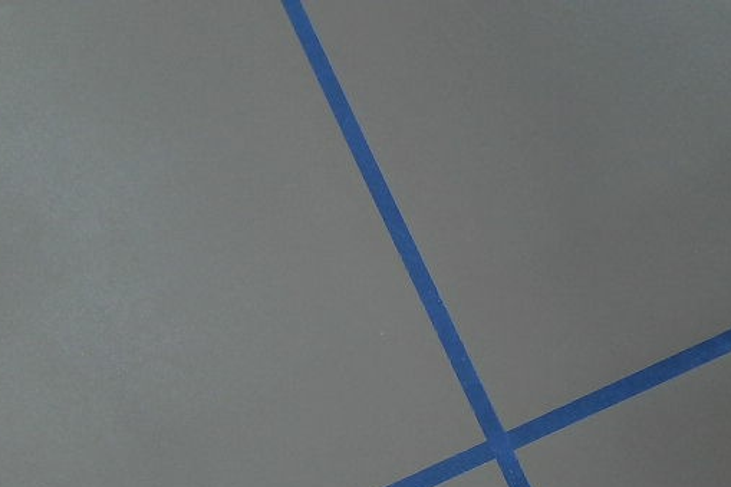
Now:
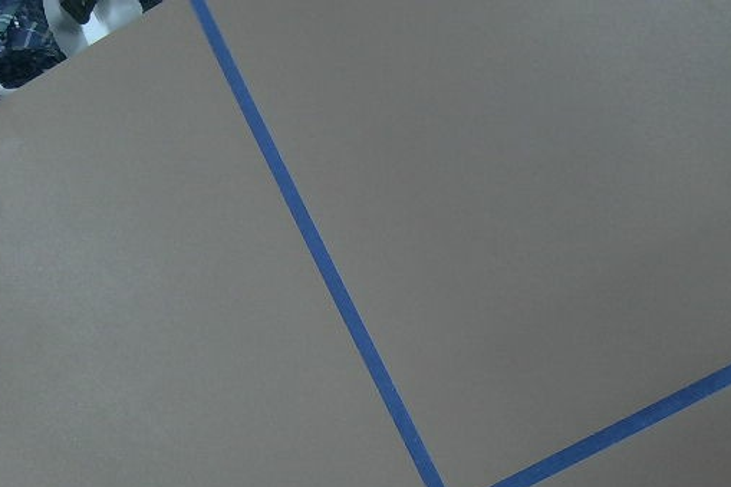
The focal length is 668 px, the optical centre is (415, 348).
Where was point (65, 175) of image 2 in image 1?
[65, 48]
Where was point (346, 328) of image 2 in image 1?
[387, 230]
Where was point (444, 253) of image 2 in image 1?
[503, 145]
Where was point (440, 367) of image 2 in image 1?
[494, 276]
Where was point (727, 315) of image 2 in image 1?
out of view
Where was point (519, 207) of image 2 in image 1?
[593, 93]
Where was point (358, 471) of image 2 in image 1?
[397, 392]
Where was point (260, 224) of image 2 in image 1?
[289, 108]
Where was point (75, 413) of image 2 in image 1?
[78, 318]
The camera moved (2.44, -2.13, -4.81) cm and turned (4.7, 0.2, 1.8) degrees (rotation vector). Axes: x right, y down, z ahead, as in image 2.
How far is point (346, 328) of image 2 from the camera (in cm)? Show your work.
Same point in image 1: (387, 230)
Lens distortion: small
Without the rotation = (387, 230) rotated by (-4.7, -0.2, -1.8) degrees = (382, 287)
Parallax in y = 287 - 328 = -41 px
Pixels from centre = 287 - 348 = -61 px
Depth = (focal length · move down - pixels from centre · move ahead) / parallax = (668 · (-2.13) - (-61) · (-4.81)) / (-41) = (-1422.84 - 293.41) / (-41) = -1716.25 / (-41) = 41.9 cm
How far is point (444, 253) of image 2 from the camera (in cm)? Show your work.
Same point in image 1: (503, 145)
Lens distortion: small
Without the rotation = (503, 145) rotated by (-4.7, -0.2, -1.8) degrees = (493, 201)
Parallax in y = 201 - 253 = -52 px
Pixels from centre = 201 - 348 = -147 px
Depth = (focal length · move down - pixels from centre · move ahead) / parallax = (668 · (-2.13) - (-147) · (-4.81)) / (-52) = (-1422.84 - 707.07) / (-52) = -2129.91 / (-52) = 41.0 cm
